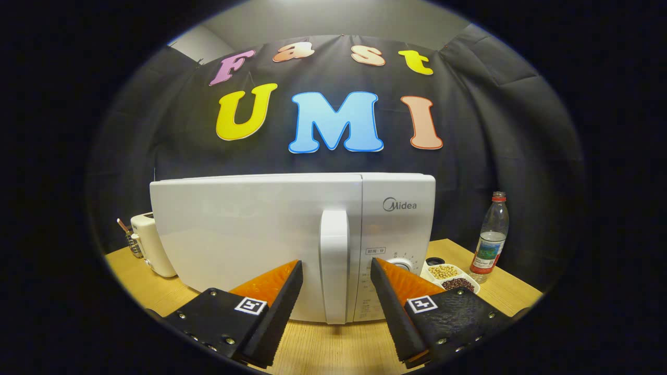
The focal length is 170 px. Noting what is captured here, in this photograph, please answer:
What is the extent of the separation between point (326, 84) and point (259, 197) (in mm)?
694

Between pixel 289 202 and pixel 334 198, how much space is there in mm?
37

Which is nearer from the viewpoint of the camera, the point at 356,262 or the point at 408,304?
the point at 408,304

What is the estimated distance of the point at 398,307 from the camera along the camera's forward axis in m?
0.067

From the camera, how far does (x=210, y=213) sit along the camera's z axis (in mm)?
134

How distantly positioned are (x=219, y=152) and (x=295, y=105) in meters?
0.388

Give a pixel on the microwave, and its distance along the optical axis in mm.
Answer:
[271,229], 136 mm

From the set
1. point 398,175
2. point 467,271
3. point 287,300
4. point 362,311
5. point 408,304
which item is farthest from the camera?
point 467,271

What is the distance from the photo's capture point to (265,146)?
0.582 metres

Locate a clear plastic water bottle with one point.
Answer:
[490, 236]

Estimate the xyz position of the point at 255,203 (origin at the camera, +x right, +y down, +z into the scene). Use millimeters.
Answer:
(-70, 9, 133)

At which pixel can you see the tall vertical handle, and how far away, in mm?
(333, 265), 115 mm

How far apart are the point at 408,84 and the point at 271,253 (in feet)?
2.910

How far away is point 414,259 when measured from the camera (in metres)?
0.145

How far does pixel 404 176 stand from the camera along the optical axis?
134mm

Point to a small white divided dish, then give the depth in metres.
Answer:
[449,275], 0.254 metres

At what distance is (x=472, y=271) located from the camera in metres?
0.223

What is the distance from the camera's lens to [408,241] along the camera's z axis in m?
0.141

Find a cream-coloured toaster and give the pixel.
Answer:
[151,245]

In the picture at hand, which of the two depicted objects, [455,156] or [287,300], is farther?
[455,156]

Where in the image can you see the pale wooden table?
[333,349]

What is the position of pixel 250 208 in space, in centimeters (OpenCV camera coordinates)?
(-7.6, 1.4, 13.3)

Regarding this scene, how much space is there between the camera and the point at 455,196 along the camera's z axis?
587 mm
